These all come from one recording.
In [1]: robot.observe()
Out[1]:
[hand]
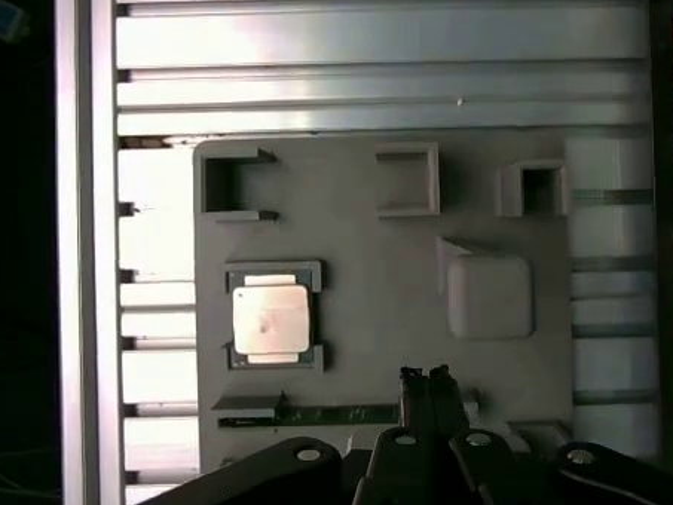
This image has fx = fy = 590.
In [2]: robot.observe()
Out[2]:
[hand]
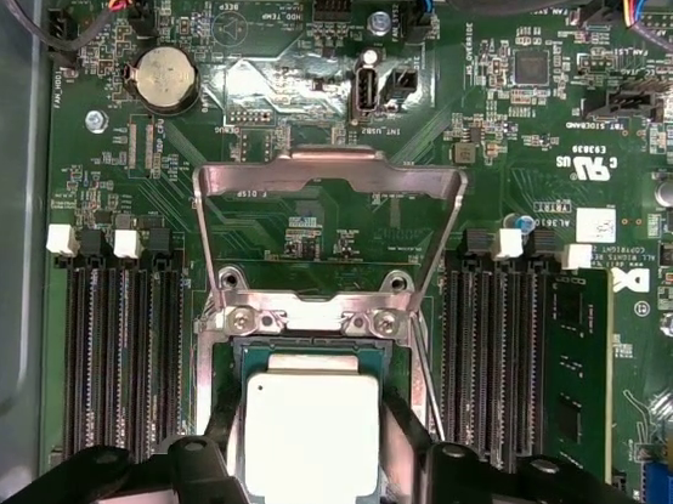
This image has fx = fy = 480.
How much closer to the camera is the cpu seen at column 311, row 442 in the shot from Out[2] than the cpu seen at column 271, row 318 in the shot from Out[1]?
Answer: 17.7 cm
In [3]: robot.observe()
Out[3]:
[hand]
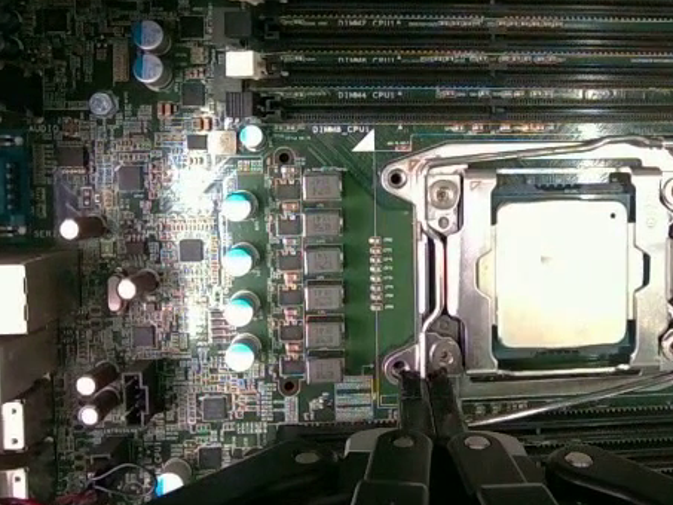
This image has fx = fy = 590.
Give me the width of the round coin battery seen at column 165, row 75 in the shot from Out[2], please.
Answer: 2.3 cm
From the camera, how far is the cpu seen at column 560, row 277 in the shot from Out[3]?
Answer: 17.0 cm
